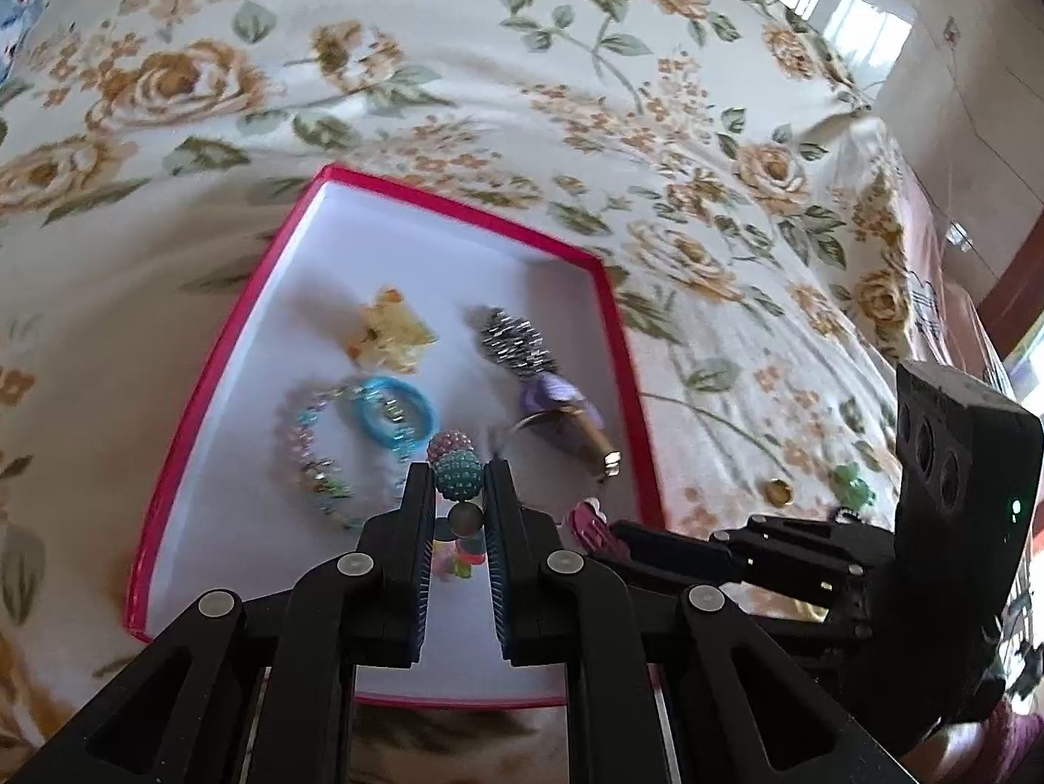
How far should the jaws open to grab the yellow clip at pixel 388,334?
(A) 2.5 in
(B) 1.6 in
(B) 1.6 in
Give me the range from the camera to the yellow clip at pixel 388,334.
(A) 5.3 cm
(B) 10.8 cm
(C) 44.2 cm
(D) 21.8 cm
(D) 21.8 cm
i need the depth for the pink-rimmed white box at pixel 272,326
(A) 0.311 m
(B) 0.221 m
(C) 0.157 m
(B) 0.221 m
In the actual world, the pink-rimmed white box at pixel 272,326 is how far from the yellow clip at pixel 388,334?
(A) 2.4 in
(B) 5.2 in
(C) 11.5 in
(A) 2.4 in
